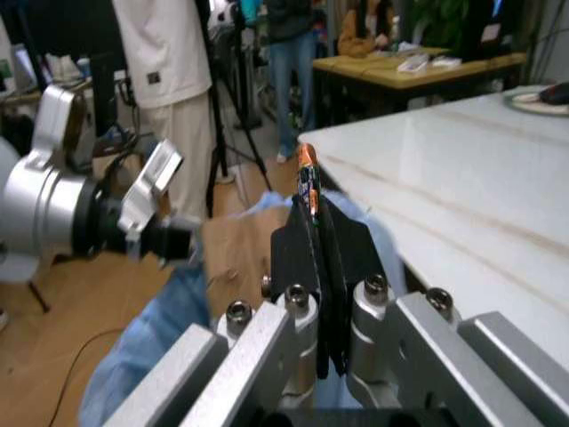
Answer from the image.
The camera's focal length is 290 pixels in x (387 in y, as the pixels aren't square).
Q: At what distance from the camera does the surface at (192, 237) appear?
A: It's 0.31 m away.
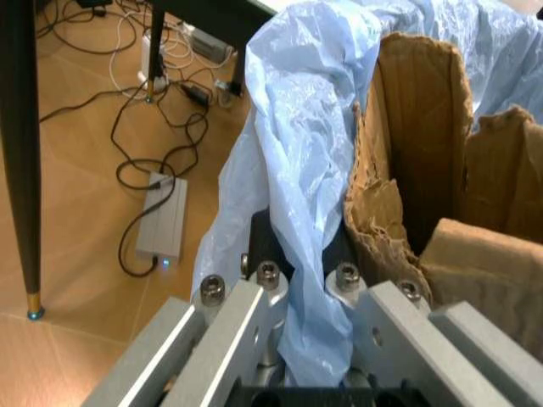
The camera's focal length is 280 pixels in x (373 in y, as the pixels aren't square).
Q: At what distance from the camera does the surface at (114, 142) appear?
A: It's 1.05 m away.
